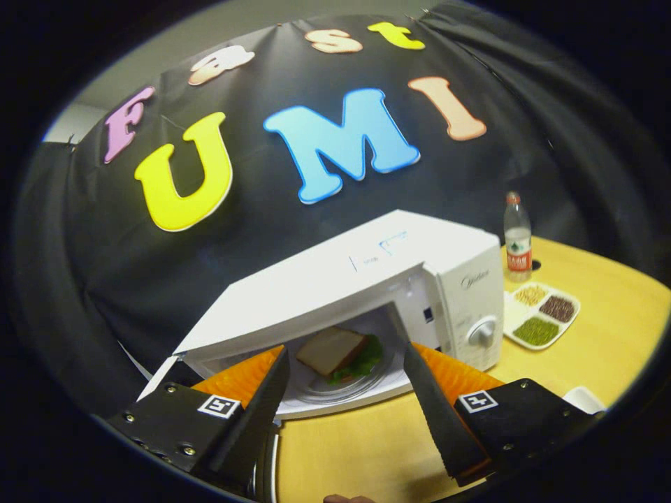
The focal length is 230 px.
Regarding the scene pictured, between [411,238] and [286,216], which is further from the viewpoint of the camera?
[286,216]

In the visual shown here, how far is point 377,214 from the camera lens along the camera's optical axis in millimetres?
538

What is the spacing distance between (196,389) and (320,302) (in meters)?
0.15

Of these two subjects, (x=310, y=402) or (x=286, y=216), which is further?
(x=286, y=216)

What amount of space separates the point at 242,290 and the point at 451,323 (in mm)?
354

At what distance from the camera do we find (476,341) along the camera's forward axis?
0.20 m

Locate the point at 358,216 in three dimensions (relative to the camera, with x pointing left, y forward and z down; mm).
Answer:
(-55, 536, -96)

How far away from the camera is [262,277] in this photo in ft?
1.39

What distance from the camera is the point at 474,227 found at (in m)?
0.55

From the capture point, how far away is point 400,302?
216 mm

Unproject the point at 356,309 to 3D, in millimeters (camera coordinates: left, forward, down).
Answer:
(-21, 212, 64)

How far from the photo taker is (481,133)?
0.50 metres

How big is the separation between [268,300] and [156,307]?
1.524 ft

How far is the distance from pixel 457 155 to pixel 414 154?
5.55 inches

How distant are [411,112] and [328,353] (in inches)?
27.72

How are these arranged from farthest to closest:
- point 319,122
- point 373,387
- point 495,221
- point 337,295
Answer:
point 495,221, point 319,122, point 373,387, point 337,295

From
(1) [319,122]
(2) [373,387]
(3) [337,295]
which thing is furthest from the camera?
(1) [319,122]

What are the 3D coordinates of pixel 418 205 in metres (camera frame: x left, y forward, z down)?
(-0.213, 0.538, -0.137)

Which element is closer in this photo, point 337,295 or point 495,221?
point 337,295

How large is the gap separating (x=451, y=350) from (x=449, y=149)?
1.914 ft

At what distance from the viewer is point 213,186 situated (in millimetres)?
452

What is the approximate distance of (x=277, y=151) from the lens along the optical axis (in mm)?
484

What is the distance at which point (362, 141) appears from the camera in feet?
1.65
